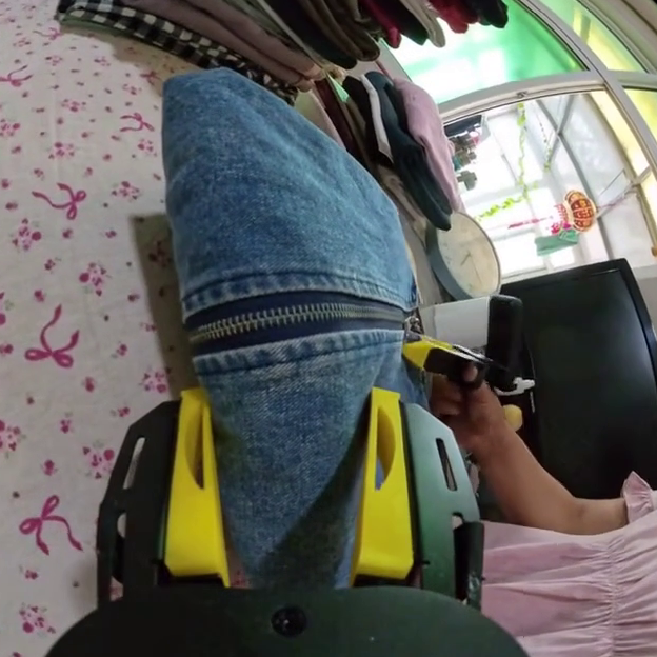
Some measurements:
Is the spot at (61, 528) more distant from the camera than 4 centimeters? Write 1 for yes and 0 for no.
1
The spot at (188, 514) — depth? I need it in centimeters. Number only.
5.9
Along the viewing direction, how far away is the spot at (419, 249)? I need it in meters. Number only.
0.892
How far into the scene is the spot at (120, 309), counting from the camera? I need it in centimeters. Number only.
16.0
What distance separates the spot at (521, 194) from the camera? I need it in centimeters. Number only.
321.2
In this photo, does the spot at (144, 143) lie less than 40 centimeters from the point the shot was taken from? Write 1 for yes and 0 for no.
1
